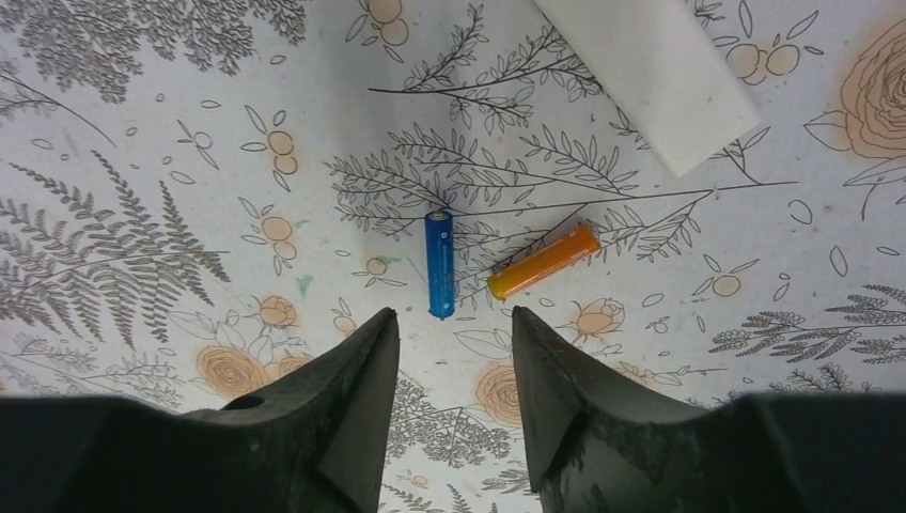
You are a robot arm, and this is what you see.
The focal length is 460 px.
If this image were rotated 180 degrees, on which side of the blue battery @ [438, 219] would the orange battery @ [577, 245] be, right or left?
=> left
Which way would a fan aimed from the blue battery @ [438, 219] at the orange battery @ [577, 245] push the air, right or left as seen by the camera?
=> right
